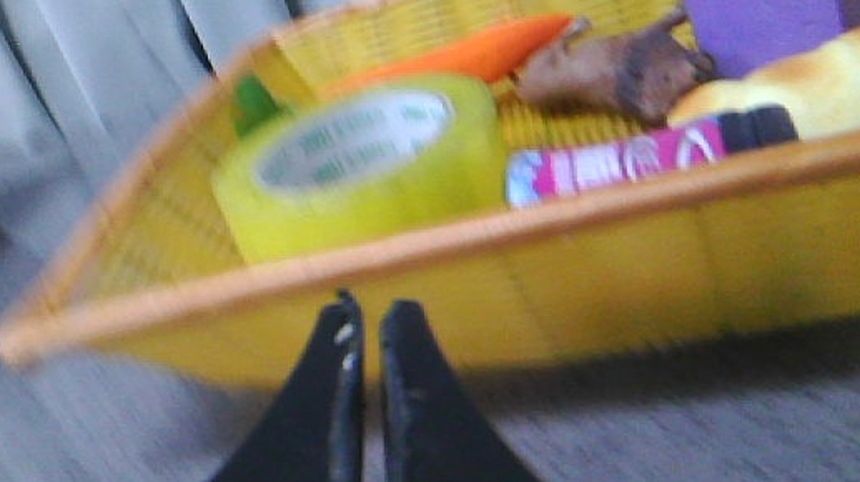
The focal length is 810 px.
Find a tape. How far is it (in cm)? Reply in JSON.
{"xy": [376, 152], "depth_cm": 35.7}
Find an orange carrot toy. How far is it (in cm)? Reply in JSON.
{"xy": [488, 55], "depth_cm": 40.0}
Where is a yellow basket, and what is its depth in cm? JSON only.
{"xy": [761, 240], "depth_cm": 18.7}
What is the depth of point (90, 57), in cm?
67.1
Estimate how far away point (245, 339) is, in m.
0.239
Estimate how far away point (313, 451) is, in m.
0.077
